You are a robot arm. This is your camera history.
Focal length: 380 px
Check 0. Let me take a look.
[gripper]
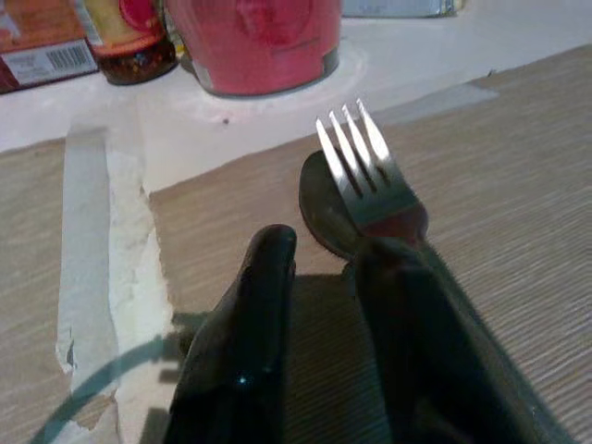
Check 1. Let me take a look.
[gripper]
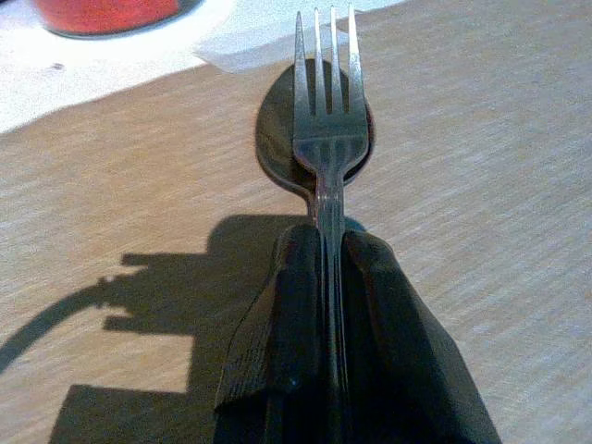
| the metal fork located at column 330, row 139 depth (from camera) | 0.135 m |
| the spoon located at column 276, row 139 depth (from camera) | 0.143 m |
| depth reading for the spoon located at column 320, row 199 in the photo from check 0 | 0.147 m |
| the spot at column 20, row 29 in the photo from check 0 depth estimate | 0.288 m |
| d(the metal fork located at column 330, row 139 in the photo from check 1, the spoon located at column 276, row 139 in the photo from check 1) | 0.022 m |
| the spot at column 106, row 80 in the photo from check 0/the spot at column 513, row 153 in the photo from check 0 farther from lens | the spot at column 106, row 80 in the photo from check 0 |
